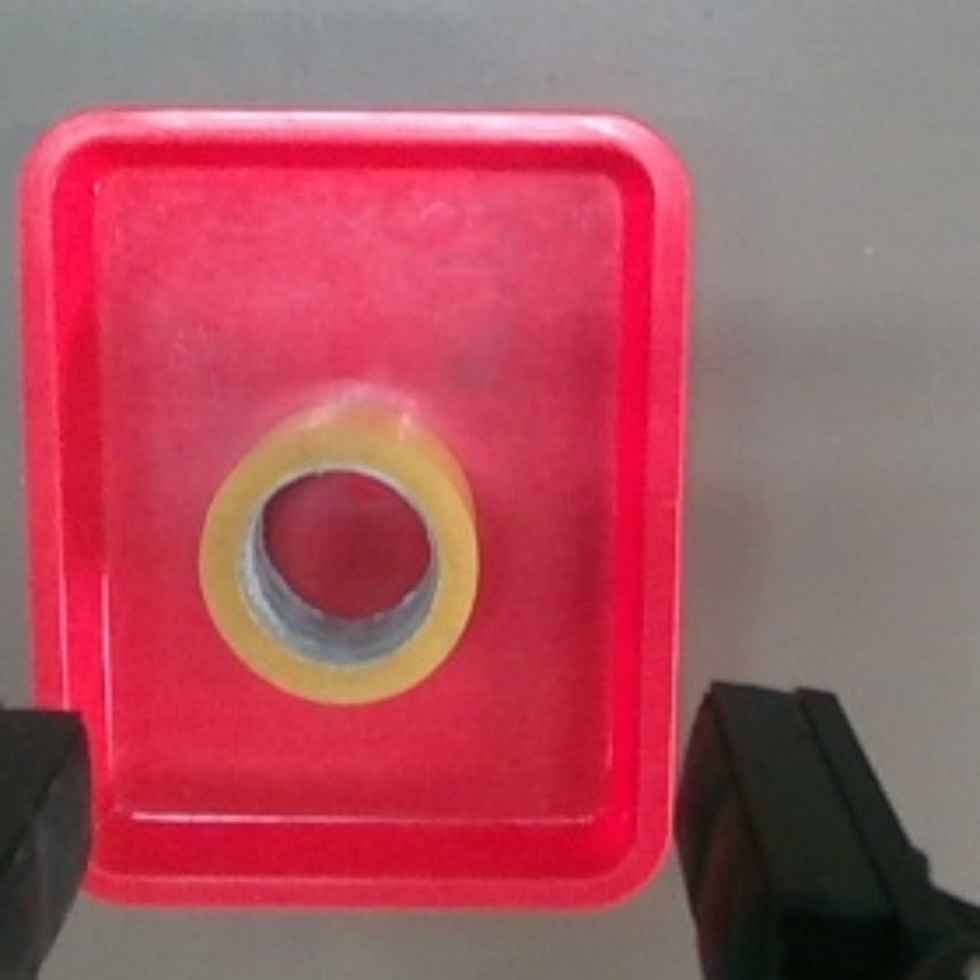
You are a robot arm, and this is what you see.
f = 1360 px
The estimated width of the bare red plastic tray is 10.4 inches.
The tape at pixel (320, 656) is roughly 4.3 inches across.
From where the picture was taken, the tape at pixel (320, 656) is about 21.3 inches away.
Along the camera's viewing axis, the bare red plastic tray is 22.2 inches out.
